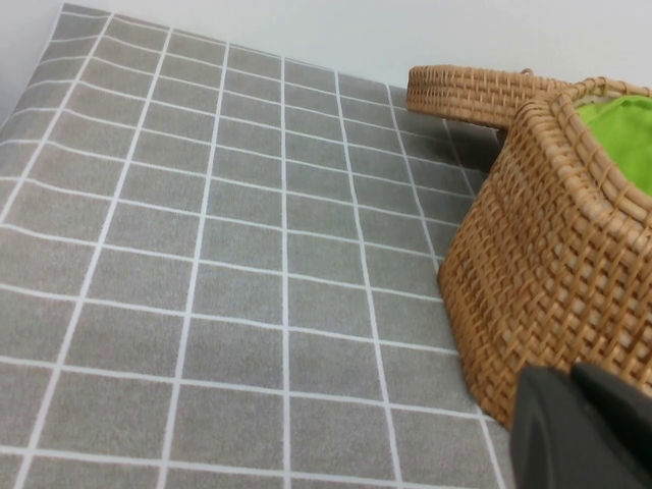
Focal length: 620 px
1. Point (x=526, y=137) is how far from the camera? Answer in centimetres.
36.5
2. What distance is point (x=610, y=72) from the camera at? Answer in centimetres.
72.6
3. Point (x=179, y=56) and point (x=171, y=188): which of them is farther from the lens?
point (x=179, y=56)
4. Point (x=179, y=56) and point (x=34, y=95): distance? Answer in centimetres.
14.9
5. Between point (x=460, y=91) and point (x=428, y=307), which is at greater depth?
point (x=460, y=91)
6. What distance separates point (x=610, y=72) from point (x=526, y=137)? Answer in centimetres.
44.5
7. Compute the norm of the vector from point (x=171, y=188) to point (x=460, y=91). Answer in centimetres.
25.1
